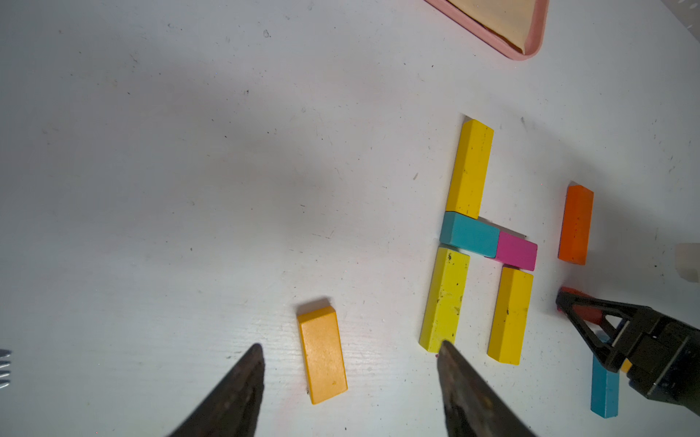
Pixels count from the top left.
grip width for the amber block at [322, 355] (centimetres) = 2.9
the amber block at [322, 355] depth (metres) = 0.183
